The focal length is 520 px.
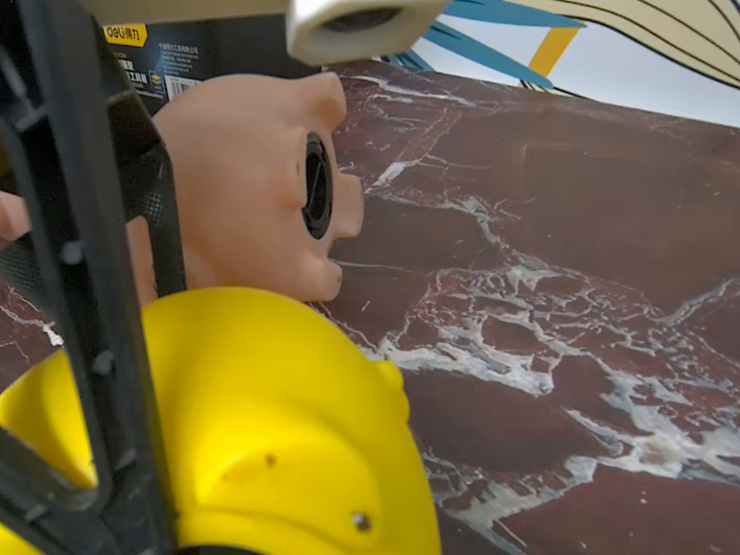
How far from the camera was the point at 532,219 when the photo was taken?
0.345 meters

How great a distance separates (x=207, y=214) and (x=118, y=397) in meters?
0.139

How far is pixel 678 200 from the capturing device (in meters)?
0.362

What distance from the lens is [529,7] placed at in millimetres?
499

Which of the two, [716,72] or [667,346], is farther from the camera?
[716,72]

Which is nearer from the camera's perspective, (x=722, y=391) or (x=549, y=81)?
(x=722, y=391)

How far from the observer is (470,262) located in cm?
31.2

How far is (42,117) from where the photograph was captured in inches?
2.14

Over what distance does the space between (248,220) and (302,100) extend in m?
0.060

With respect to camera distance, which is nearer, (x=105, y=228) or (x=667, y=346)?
(x=105, y=228)

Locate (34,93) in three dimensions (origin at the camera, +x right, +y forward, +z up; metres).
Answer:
(-0.039, 0.055, 0.020)

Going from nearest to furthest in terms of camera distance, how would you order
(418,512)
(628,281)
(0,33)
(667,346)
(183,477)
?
(0,33)
(183,477)
(418,512)
(667,346)
(628,281)

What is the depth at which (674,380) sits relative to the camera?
258mm

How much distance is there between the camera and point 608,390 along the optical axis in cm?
25.1

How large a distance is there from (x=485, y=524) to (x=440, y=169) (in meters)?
0.240

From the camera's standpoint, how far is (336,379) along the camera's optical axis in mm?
99

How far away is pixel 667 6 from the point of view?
456 millimetres

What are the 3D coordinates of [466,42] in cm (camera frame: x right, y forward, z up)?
(7.5, 53.6, 19.3)

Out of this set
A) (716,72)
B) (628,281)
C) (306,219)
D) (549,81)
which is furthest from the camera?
(549,81)

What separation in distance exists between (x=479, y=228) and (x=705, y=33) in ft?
0.756

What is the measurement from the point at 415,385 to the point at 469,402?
0.073 ft

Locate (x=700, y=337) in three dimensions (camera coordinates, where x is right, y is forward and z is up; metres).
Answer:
(0.134, 0.278, -0.026)

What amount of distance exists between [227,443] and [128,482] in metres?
0.016
